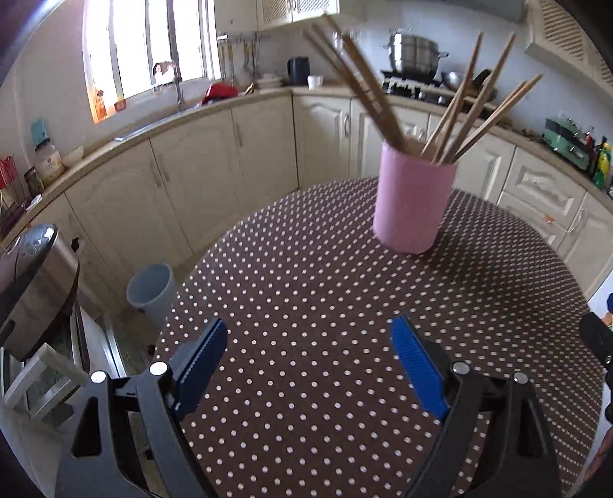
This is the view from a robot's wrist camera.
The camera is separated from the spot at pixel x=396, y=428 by 12.3cm.
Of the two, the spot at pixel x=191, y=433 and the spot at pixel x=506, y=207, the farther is the spot at pixel x=506, y=207.
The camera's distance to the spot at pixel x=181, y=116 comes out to 76.7cm.
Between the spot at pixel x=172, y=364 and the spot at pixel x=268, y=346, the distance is 11.1cm.
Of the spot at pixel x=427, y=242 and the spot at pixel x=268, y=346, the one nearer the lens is the spot at pixel x=268, y=346.
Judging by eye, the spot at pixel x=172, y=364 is 7.4cm from the camera.
